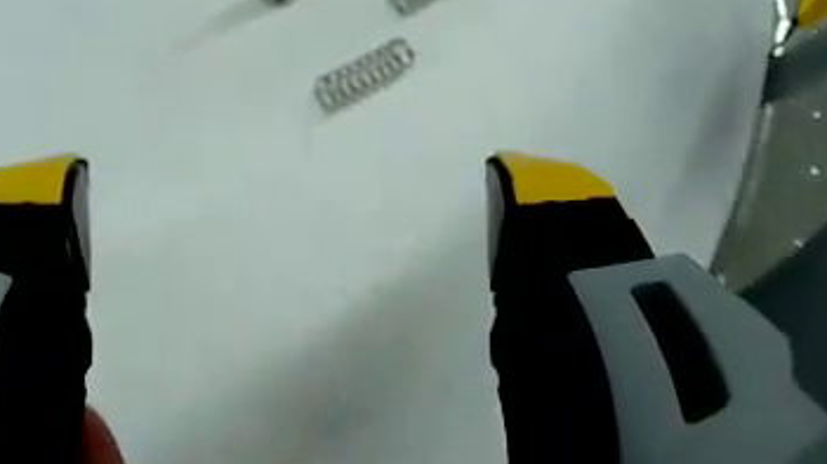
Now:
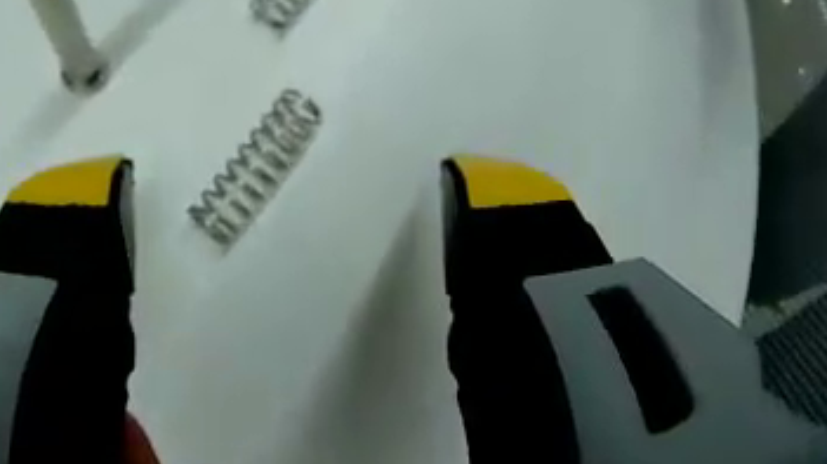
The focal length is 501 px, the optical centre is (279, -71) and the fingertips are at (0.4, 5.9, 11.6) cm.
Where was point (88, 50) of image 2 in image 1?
out of view
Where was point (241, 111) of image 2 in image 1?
[365, 43]
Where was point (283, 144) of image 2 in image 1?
[384, 70]
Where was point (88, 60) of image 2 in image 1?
out of view
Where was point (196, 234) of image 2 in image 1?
[312, 100]
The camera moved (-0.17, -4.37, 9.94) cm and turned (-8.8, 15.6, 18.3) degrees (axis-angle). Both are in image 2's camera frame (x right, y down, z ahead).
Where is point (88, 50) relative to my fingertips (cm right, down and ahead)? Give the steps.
Match in image 1: out of view, so can't triangulate
Depth ≈ 14.1 cm
Right of the camera ≈ -5.8 cm
Down from the camera ≈ 3.7 cm
Offset = (right, down, depth) − fingertips = (-5.8, 3.7, 14.1) − (0.4, 5.9, 11.6) = (-6.2, -2.2, 2.5) cm
Is that point where the fingertips would close? no
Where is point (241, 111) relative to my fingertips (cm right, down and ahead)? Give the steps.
Match in image 1: (365, 43)
Lens distortion: small
Corrected for the turn = (365, 43) rotated by (8.8, -15.6, -18.3) degrees = (248, -46)
Disparity in y = -46 − 111 = -157 px
Pixels from centre = -46 − (-71) = 25 px
Depth = (focal length × move down − pixels from centre × move ahead) ÷ disparity = (501 × (-4.37) − 25 × 9.94) ÷ (-157) = (-2189.37 − 248.5) ÷ (-157) = -2437.87 ÷ (-157) = 15.5 cm
Right of the camera ≈ -1.2 cm
Down from the camera ≈ 5.9 cm
Offset = (right, down, depth) − fingertips = (-1.2, 5.9, 15.5) − (0.4, 5.9, 11.6) = (-1.6, 0.0, 3.9) cm
Is that point where the fingertips would close? no
